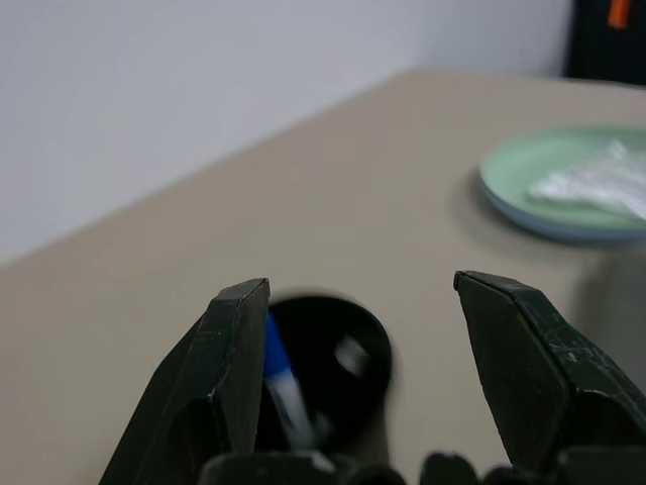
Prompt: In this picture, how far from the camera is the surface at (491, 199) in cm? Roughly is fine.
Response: The camera depth at the surface at (491, 199) is 37cm.

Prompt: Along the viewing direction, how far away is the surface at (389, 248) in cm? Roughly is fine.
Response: The surface at (389, 248) is at a depth of 36cm.

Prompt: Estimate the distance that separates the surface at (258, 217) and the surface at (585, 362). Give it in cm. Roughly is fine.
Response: The estimated distance from the surface at (585, 362) to the surface at (258, 217) is 40cm.

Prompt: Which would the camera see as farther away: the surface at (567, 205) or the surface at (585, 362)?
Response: Depth comparison of the surface at (567, 205) and the surface at (585, 362): the farther is the surface at (567, 205).

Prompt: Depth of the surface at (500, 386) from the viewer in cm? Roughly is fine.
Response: In camera coordinates, the surface at (500, 386) has a depth of 8cm.

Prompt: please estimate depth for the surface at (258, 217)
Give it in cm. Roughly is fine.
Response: Relative to the camera, the surface at (258, 217) sits at a depth of 44cm.

